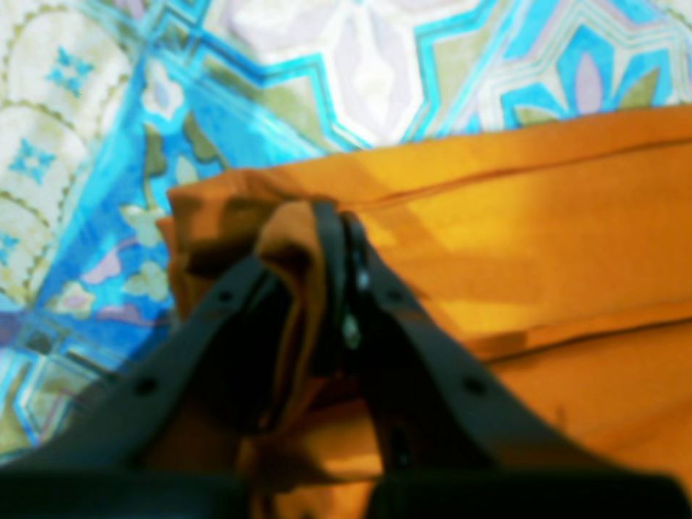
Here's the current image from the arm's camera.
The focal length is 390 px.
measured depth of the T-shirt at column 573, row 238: 12.0 centimetres.
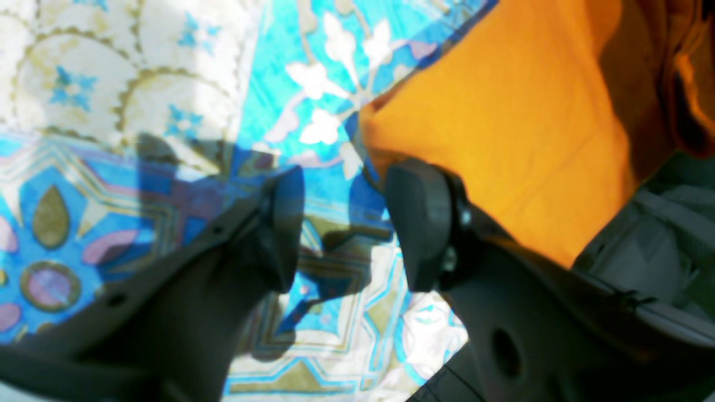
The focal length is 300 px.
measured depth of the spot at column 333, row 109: 11.9 centimetres.
